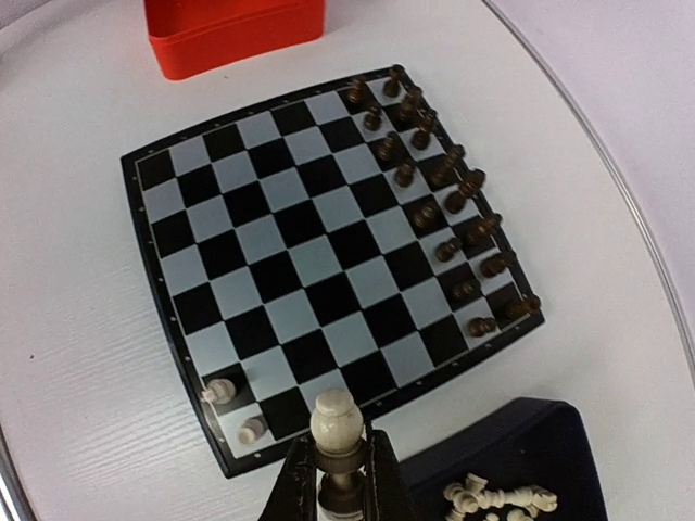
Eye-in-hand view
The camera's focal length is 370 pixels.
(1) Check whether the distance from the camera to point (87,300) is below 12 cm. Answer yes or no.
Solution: No
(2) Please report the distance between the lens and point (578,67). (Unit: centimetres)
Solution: 36.9 cm
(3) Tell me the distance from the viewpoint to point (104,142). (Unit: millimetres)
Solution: 303 mm
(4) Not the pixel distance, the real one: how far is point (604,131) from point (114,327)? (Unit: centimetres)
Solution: 58.0 cm
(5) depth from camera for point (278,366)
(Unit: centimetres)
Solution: 25.4 cm
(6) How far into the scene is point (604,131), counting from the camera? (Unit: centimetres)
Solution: 37.8 cm
